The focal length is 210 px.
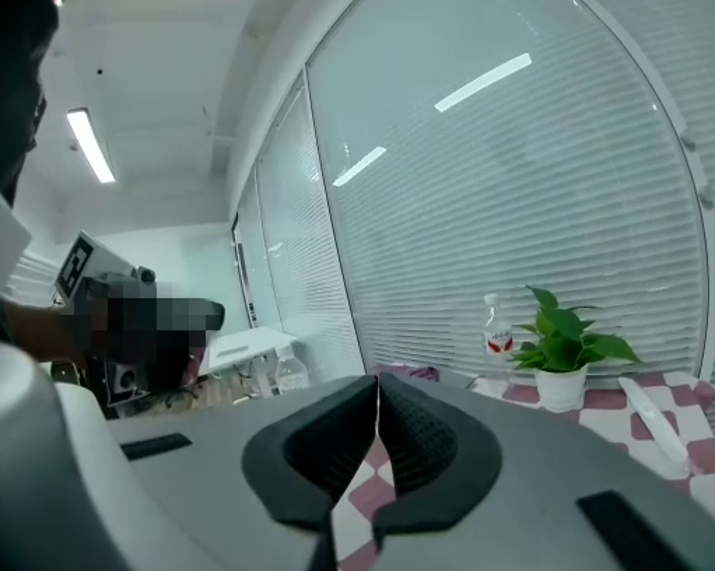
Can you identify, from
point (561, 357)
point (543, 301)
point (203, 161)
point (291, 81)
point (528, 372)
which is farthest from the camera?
point (203, 161)

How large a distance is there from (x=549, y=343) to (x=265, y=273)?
217.0cm

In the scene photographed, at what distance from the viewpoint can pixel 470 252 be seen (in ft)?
1.605

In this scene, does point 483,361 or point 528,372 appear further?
point 483,361

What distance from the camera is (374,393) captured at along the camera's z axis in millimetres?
105

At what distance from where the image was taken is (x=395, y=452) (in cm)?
9.1

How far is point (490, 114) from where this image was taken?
1.158 ft

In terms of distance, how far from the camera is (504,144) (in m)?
0.356

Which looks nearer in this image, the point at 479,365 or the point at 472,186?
the point at 472,186

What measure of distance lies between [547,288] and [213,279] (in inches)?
152.16

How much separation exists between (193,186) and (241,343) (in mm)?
3133

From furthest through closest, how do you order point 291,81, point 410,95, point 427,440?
point 291,81 > point 410,95 > point 427,440

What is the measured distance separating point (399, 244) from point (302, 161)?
0.831m

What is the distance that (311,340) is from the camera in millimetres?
1391

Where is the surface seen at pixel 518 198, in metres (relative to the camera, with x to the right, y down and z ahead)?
(0.359, -0.193, 0.368)

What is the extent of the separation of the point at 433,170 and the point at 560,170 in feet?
1.073

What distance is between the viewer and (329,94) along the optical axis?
79.2 cm

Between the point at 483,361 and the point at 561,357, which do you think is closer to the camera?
the point at 561,357

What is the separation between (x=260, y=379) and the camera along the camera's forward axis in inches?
54.09

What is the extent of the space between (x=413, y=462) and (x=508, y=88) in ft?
2.183

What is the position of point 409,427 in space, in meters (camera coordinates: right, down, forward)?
(0.021, 0.062, 0.081)

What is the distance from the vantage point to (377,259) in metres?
0.767

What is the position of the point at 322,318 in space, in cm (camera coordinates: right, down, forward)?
(-19.8, 18.6, 118.8)
